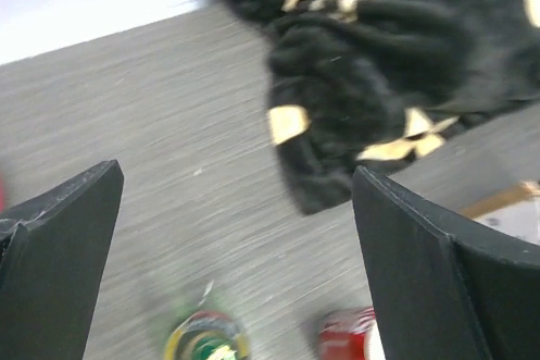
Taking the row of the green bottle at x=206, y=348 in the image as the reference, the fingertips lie above it.
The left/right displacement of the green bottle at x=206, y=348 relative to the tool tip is 1.6 centimeters to the left.
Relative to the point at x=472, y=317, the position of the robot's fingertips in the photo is higher.
